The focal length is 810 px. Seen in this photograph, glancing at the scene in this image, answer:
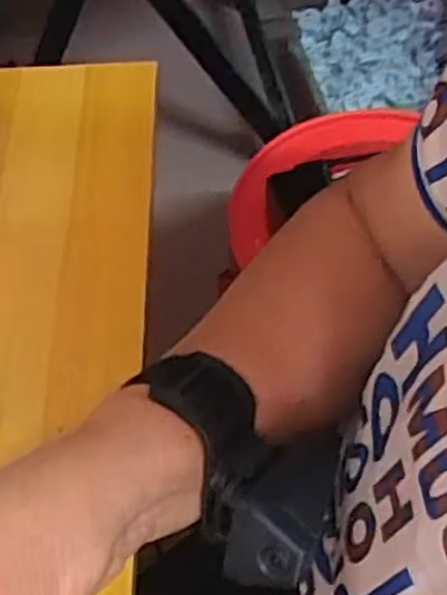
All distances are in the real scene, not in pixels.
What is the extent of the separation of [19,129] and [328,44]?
28.20 inches

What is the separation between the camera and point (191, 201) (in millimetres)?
1131

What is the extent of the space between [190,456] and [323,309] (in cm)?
9.5

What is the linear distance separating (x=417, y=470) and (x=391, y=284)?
0.387 feet

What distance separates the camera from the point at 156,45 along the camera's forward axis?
107.2 cm

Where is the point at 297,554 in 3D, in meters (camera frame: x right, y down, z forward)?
(0.025, 0.089, 0.281)

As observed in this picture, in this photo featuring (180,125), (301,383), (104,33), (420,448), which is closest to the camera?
(420,448)

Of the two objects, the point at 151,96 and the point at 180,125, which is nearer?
the point at 151,96

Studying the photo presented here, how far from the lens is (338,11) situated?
1183 mm

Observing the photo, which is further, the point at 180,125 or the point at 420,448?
the point at 180,125

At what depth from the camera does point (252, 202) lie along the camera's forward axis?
701mm

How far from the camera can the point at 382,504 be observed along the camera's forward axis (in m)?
0.30

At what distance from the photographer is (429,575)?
0.27m

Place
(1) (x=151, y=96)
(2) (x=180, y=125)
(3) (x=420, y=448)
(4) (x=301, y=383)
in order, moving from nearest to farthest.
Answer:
1. (3) (x=420, y=448)
2. (4) (x=301, y=383)
3. (1) (x=151, y=96)
4. (2) (x=180, y=125)

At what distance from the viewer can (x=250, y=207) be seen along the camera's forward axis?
70.0 centimetres

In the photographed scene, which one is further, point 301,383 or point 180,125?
point 180,125

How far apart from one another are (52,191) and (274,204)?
222 mm

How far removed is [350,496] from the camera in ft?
1.07

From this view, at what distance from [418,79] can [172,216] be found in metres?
0.37

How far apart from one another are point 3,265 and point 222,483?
9.15 inches

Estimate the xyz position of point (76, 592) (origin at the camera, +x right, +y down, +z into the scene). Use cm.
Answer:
(-4.6, 9.3, 25.2)

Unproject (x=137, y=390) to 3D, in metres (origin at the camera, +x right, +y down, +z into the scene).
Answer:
(-0.033, 0.035, 0.305)

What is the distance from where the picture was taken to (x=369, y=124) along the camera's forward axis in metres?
0.75
